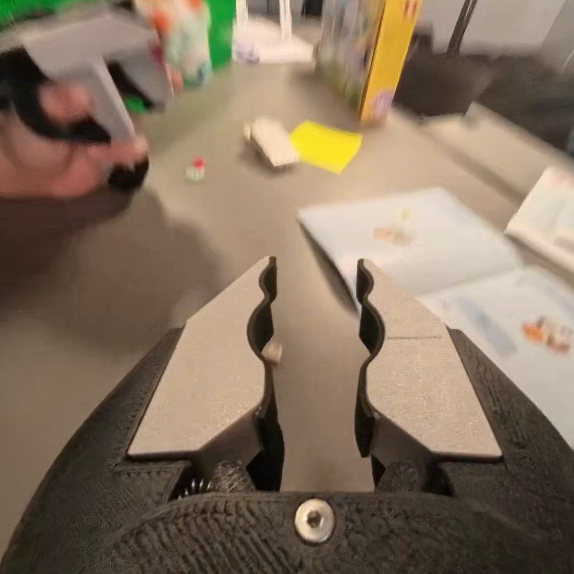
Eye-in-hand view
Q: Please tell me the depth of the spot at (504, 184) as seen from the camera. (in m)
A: 0.376 metres
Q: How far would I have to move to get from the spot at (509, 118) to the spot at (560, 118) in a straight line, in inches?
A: 22.0 inches
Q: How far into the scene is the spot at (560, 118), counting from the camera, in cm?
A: 256.0 centimetres
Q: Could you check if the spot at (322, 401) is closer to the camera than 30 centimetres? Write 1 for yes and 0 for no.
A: 1
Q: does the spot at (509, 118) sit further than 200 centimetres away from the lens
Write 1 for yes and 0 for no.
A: 1
